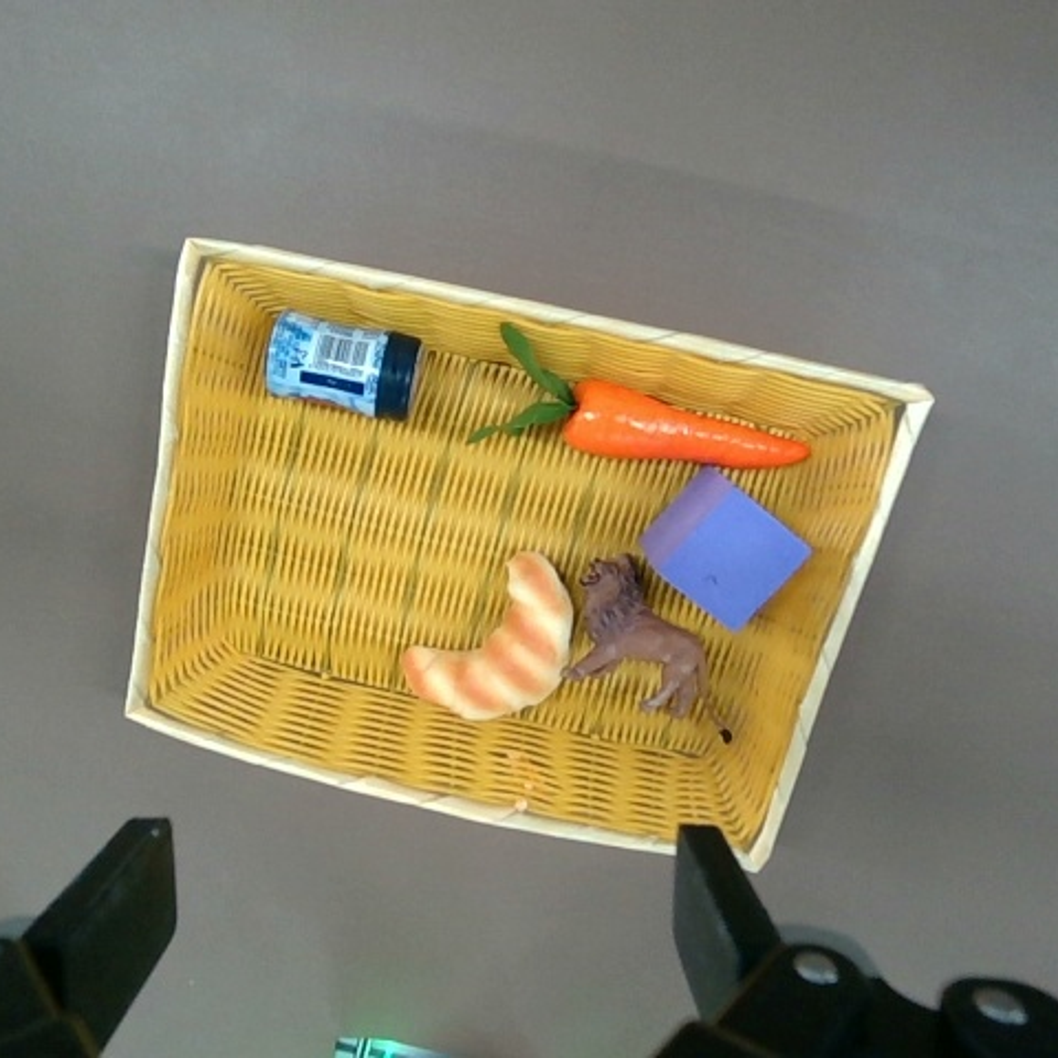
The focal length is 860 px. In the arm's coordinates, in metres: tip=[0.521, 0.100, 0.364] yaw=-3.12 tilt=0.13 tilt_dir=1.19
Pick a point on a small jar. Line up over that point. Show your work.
Small jar: at (355, 369)
Going straight down, the gripper lands at: (497, 491)
Error right in the image: about -0.071 m
Error up in the image: about 0.076 m
Image right, in the arm's axes = (cos(yaw), sin(yaw)) = (cos(-3.12), sin(-3.12)) = (-1.000, -0.022)
Image up, in the arm's axes = (-sin(yaw), cos(yaw)) = (0.022, -1.000)
Move = error right * image right + error up * image up = -0.071 * (-1.000, -0.022) + 0.076 * (0.022, -1.000) = (0.073, -0.074) m
Target = tip + move = (0.521, 0.100) + (0.073, -0.074) = (0.594, 0.026) m
Distance to move = sqrt(0.073^2 + (-0.074)^2) = 0.104 m
Lined up before moving (within 0.02 m)? 0.104 >= 0.02, so no
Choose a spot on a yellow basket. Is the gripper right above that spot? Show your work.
Yellow basket: at (325, 538)
Going straight down, the gripper lands at: (497, 491)
Error right in the image: about -0.106 m
Error up in the image: about -0.030 m
Image right, in the arm's axes = (cos(yaw), sin(yaw)) = (cos(-3.12), sin(-3.12)) = (-1.000, -0.022)
Image up, in the arm's axes = (-sin(yaw), cos(yaw)) = (0.022, -1.000)
Move = error right * image right + error up * image up = -0.106 * (-1.000, -0.022) + (-0.030) * (0.022, -1.000) = (0.105, 0.032) m
Target = tip + move = (0.521, 0.100) + (0.105, 0.032) = (0.626, 0.132) m
Distance to move = sqrt(0.105^2 + 0.032^2) = 0.110 m
Lined up (within 0.02 m)? 0.110 >= 0.02, so no
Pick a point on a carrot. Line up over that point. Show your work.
Carrot: at (613, 419)
Going straight down, the gripper lands at: (497, 491)
Error right in the image: about 0.065 m
Error up in the image: about 0.047 m
Image right, in the arm's axes = (cos(yaw), sin(yaw)) = (cos(-3.12), sin(-3.12)) = (-1.000, -0.022)
Image up, in the arm's axes = (-sin(yaw), cos(yaw)) = (0.022, -1.000)
Move = error right * image right + error up * image up = 0.065 * (-1.000, -0.022) + 0.047 * (0.022, -1.000) = (-0.064, -0.048) m
Target = tip + move = (0.521, 0.100) + (-0.064, -0.048) = (0.457, 0.052) m
Distance to move = sqrt((-0.064)^2 + (-0.048)^2) = 0.080 m
Lined up before moving (within 0.02 m)? 0.080 >= 0.02, so no
